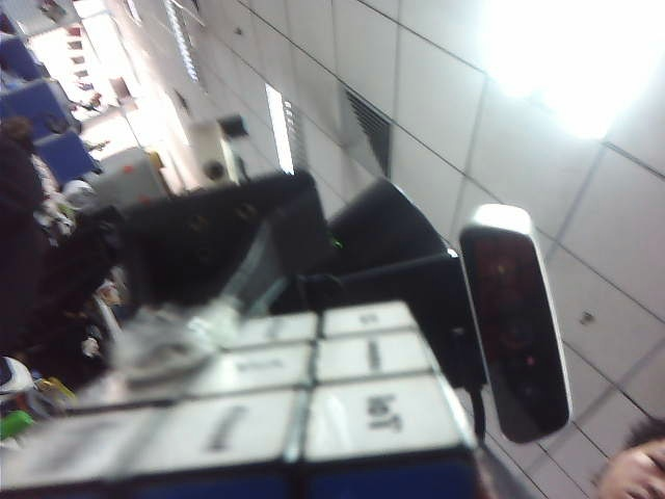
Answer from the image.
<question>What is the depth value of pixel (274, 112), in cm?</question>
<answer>Roughly 385.9 cm from the viewpoint.</answer>
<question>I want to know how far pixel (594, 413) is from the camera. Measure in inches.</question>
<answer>Looks like 101.3 in.</answer>
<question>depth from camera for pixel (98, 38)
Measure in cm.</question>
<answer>Roughly 542.9 cm from the viewpoint.</answer>
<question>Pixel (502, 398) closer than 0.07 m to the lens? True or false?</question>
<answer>false</answer>
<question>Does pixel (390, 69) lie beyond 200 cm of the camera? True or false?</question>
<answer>true</answer>
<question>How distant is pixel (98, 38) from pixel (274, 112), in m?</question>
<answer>Approximately 3.030 m.</answer>
